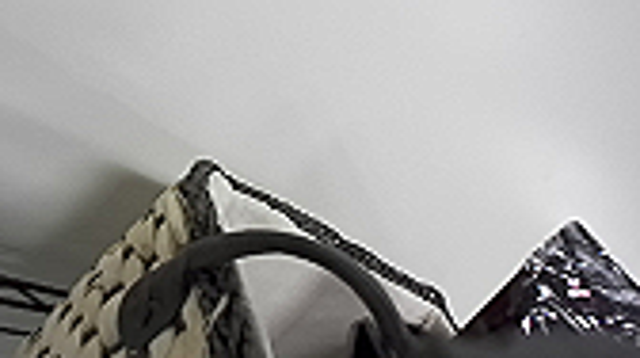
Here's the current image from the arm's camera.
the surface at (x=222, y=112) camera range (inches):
11.7
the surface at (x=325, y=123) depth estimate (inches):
13.8
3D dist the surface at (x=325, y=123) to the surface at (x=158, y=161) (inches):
6.4
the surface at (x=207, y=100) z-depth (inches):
11.3
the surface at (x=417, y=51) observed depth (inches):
13.7
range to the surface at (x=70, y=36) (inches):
8.8
